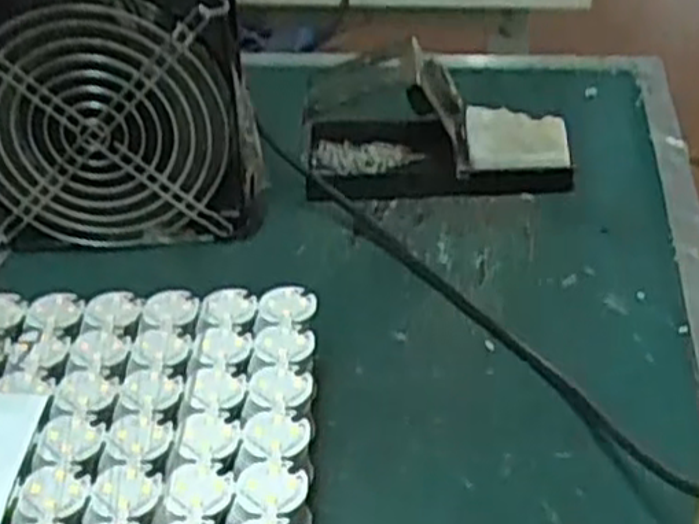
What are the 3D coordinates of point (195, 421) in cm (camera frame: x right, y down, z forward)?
(-5.7, 5.9, 35.6)

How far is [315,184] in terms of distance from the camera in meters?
0.564

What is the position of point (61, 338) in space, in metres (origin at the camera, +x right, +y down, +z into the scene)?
(-0.119, 0.032, 0.397)

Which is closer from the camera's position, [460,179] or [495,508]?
[495,508]

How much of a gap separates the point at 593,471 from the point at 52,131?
318 mm

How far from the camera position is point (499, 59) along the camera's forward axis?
71.7 cm

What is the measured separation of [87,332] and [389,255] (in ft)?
0.605

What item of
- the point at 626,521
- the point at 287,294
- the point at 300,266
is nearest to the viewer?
the point at 626,521

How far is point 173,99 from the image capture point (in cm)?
49.4

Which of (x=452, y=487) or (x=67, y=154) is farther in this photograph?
(x=67, y=154)

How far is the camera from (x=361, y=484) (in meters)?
0.394

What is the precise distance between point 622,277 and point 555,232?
0.053 m

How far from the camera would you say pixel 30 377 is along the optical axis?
1.241 ft

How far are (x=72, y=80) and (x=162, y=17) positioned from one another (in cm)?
6.1

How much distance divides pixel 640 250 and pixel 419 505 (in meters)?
0.217

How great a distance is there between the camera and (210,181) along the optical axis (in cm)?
51.9

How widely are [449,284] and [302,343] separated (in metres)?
0.137

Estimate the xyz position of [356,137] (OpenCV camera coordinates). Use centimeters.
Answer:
(0.4, -8.1, 62.6)

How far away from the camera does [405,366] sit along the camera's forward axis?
0.456 m

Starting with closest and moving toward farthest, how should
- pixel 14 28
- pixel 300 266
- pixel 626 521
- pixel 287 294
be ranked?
pixel 626 521, pixel 287 294, pixel 14 28, pixel 300 266

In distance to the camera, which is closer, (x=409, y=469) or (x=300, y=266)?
(x=409, y=469)

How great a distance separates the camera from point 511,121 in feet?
1.916

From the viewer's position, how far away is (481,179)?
571 millimetres
